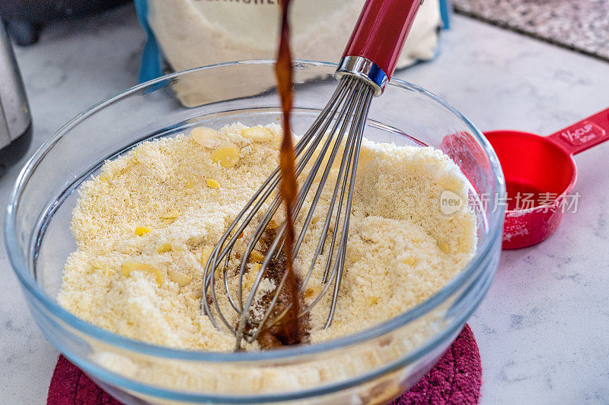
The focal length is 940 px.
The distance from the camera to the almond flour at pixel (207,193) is 525 millimeters.
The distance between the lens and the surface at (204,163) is 535 millimeters.
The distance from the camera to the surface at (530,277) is 538 millimeters.
